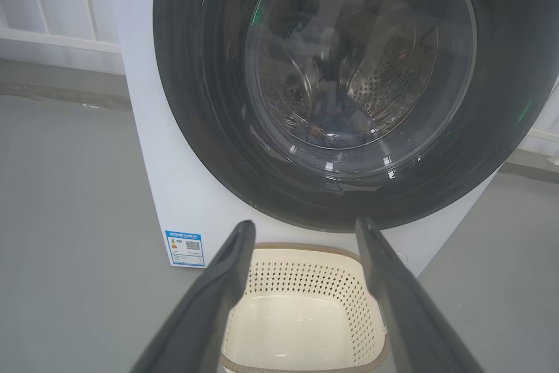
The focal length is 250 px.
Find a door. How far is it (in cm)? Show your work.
Location: (214, 129)
Opposite edges: (174, 116), (537, 116)
Size in the image = 537 - 174 = 363 px
Real size ~ 45.2 cm
Distance = focal length * real size / size in the image = 250 * 45.2 / 363 = 31.1 cm
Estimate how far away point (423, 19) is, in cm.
30.5
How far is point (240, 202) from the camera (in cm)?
44.9
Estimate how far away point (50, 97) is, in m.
0.900
